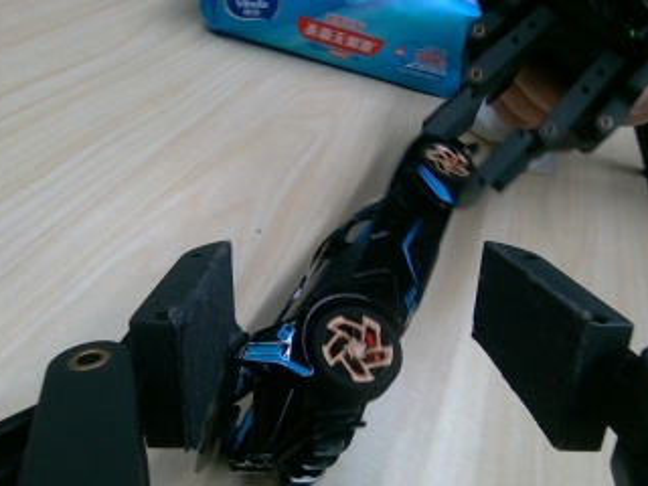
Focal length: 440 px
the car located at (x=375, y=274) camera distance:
126 millimetres
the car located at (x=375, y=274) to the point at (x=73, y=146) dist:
164 millimetres
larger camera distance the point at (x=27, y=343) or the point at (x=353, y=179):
the point at (x=353, y=179)
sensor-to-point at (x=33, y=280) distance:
159 millimetres
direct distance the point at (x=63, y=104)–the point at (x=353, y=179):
155 millimetres
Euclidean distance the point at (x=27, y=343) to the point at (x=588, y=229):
297 millimetres
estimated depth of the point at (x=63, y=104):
221 millimetres
